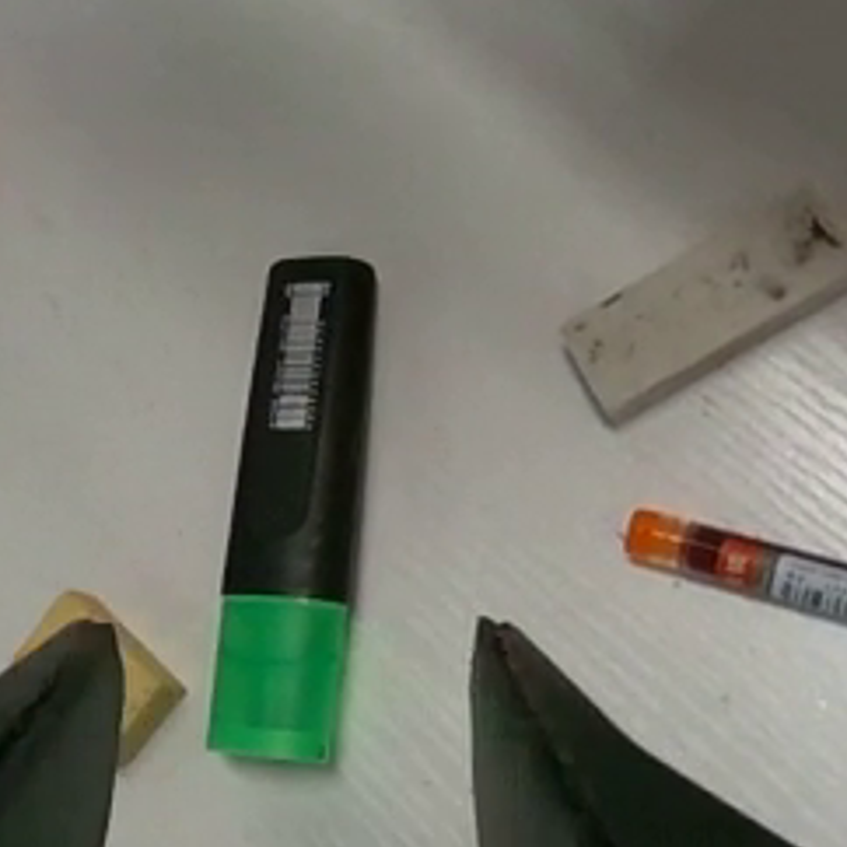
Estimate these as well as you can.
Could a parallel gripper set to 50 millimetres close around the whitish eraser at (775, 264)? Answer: yes
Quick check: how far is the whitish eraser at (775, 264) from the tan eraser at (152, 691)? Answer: 150 millimetres
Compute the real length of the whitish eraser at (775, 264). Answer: 53 millimetres
